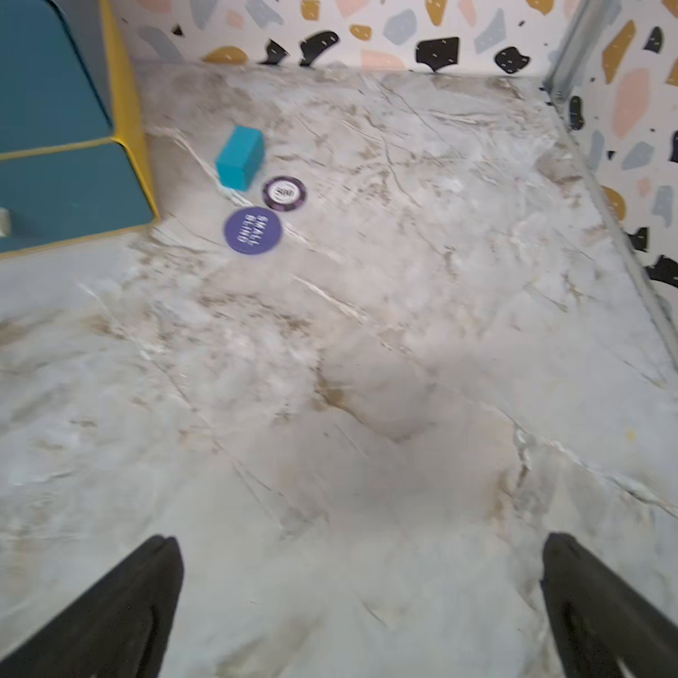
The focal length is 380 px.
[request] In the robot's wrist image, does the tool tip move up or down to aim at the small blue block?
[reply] up
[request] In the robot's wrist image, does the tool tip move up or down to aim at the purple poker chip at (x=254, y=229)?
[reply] up
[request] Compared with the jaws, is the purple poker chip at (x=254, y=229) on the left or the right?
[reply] left
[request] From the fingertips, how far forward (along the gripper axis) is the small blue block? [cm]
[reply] 29.1 centimeters
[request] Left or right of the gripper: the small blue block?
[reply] left
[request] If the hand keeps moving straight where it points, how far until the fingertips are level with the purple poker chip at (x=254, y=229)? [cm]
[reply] 26.1 centimeters
